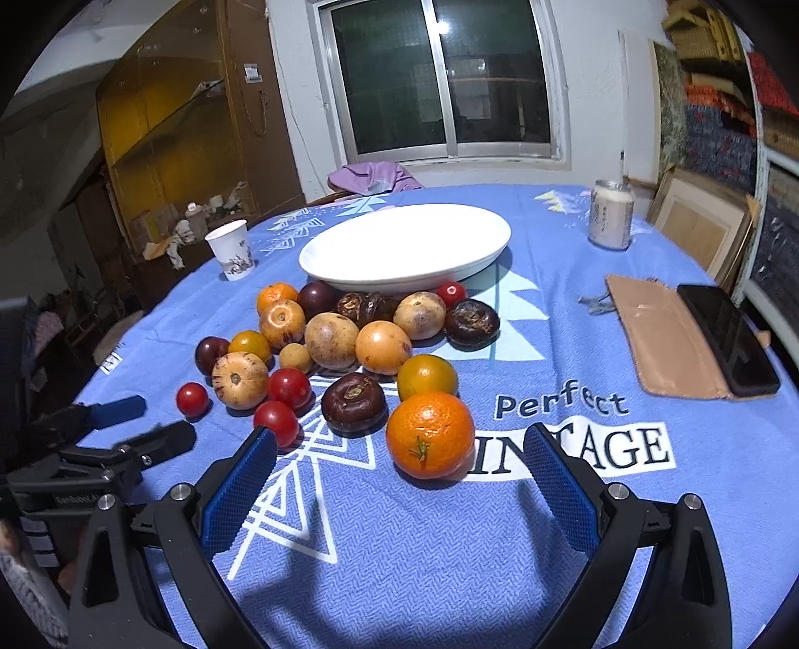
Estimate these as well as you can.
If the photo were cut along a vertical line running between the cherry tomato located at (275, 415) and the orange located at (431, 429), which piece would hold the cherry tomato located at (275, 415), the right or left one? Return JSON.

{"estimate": "left"}

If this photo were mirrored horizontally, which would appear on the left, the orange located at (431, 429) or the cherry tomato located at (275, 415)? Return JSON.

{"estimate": "the orange"}

